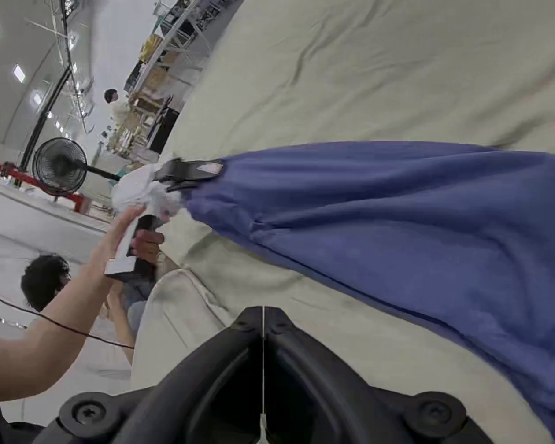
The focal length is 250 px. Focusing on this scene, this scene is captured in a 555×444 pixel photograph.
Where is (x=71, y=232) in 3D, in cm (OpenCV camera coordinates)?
(-165.6, 11.0, 156.6)

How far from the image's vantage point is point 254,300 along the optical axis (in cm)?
34.1

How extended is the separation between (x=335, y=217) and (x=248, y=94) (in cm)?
42.7

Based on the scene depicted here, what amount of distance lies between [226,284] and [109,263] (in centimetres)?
19.3

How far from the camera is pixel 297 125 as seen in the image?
0.38 m

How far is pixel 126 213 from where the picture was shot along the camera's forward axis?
0.37 m

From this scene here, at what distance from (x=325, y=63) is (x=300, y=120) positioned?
12.0 cm

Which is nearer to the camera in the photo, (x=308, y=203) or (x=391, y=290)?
(x=391, y=290)

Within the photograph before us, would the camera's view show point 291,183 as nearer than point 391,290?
No

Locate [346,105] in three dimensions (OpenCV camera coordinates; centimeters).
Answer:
(9.7, -15.7, 31.1)

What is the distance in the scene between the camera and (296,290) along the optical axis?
0.29 m

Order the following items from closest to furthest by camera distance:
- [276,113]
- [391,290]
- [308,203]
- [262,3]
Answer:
[391,290], [308,203], [276,113], [262,3]

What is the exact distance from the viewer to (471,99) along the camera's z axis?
18.5cm

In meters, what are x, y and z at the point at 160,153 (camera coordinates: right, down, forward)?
(-0.934, -0.547, 1.808)

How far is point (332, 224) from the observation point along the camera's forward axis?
268 millimetres

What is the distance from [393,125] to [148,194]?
14.38 inches

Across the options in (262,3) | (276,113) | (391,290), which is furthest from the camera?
(262,3)

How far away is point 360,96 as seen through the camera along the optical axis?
297 mm

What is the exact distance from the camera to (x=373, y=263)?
223 mm

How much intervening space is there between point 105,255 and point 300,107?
0.41m

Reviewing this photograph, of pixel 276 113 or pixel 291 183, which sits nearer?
pixel 291 183

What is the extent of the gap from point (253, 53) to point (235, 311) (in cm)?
67.6

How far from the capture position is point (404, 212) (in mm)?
214
